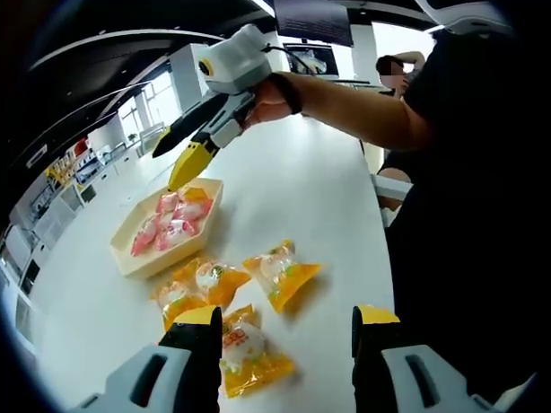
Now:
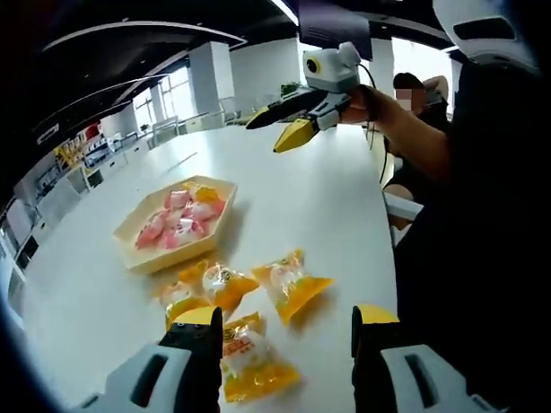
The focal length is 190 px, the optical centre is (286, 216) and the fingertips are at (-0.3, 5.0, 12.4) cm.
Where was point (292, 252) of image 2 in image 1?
[281, 242]
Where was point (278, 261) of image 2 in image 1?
[267, 252]
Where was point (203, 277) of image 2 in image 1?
[196, 275]
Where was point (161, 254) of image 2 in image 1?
[156, 257]
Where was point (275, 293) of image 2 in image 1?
[266, 283]
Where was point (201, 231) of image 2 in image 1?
[192, 230]
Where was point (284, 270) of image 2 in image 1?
[273, 260]
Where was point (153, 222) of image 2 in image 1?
[145, 227]
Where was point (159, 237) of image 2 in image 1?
[152, 241]
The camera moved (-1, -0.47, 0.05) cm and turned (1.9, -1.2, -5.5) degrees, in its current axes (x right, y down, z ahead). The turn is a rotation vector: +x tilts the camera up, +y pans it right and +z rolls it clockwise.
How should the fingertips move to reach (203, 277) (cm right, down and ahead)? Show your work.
Match in image 1: (196, 275)
Lens distortion: too large to triangulate
Depth ≈ 16.1 cm
Right of the camera ≈ -7.9 cm
Down from the camera ≈ 5.8 cm
Offset = (right, down, depth) - fingertips = (-7.9, 5.8, 16.1) - (-0.3, 5.0, 12.4) = (-7.6, 0.8, 3.7) cm
If I closed now, would that point be between the fingertips? no
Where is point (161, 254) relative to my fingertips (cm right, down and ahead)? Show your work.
Match in image 1: (156, 257)
Lens distortion: too large to triangulate
Depth ≈ 16.2 cm
Right of the camera ≈ -12.8 cm
Down from the camera ≈ 3.9 cm
Offset = (right, down, depth) - fingertips = (-12.8, 3.9, 16.2) - (-0.3, 5.0, 12.4) = (-12.5, -1.1, 3.8) cm
If I closed now, would that point be between the fingertips? no
